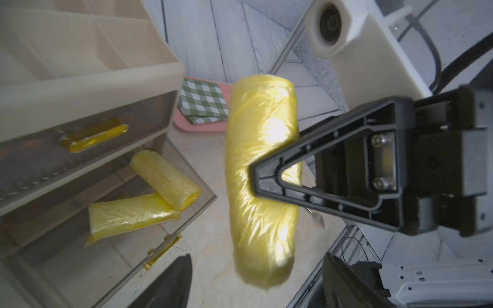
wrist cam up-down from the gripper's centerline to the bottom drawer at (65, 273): down: 144 millimeters
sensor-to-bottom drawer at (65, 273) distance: 236 millimeters
